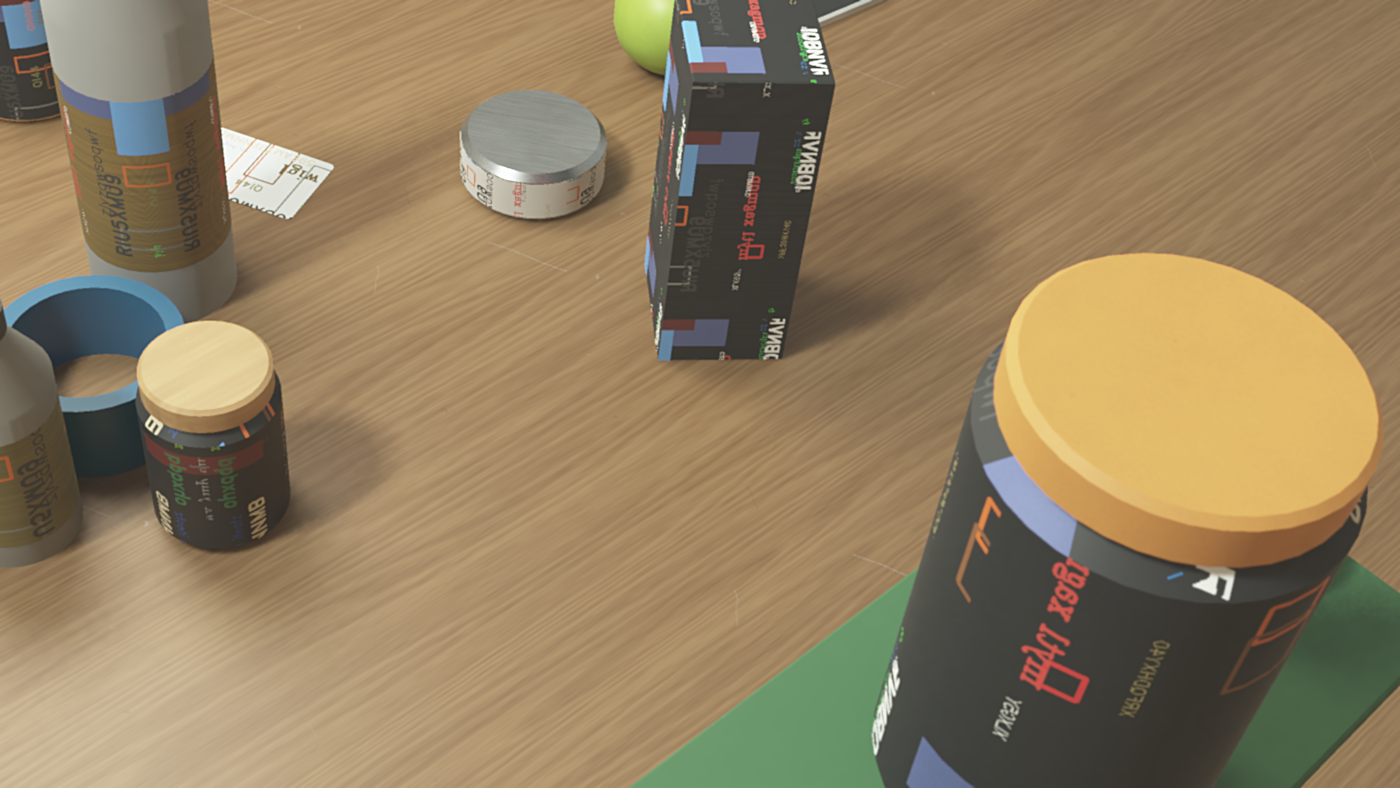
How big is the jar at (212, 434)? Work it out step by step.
Real size ≈ 10.9 cm
Endpoints: (202, 321), (222, 547)
Apparent size = √((222 − 202)² + (547 − 321)²) = 227 px
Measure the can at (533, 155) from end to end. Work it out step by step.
Real size ≈ 8.3 cm
Endpoints: (460, 155), (605, 155)
Apparent size = 605 − 460 = 145 px
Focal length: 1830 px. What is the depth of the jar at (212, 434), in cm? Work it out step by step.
Distance = focal length × real size ÷ apparent size = 1830 × 10.9 ÷ 227 = 87.9 cm
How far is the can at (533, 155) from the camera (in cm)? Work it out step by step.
Distance = focal length × real size ÷ apparent size = 1830 × 8.3 ÷ 145 = 104.8 cm
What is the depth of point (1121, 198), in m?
1.14
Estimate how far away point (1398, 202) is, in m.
1.16
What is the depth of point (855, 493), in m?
0.95
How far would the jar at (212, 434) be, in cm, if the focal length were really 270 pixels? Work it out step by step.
Distance = focal length × real size ÷ apparent size = 270 × 10.9 ÷ 227 = 13.0 cm
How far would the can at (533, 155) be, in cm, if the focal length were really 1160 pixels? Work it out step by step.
Distance = focal length × real size ÷ apparent size = 1160 × 8.3 ÷ 145 = 66.4 cm
